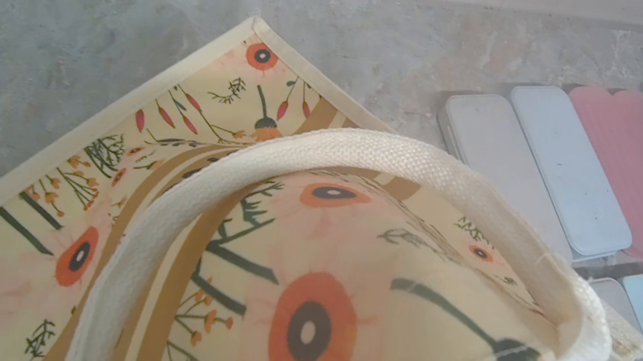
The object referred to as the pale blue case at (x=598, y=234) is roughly 201 mm long.
